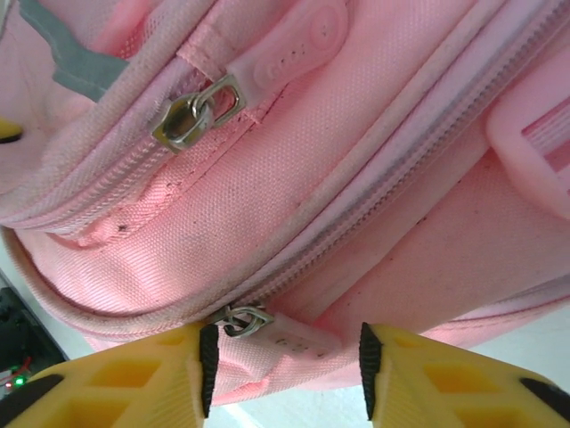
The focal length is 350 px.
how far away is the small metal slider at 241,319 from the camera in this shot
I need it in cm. 9.1
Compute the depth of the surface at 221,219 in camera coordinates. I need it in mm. 87
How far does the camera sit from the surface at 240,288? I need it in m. 0.088
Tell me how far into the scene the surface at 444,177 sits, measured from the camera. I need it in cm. 9.0
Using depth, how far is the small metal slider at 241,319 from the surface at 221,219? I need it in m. 0.027
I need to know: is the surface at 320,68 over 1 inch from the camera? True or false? True.
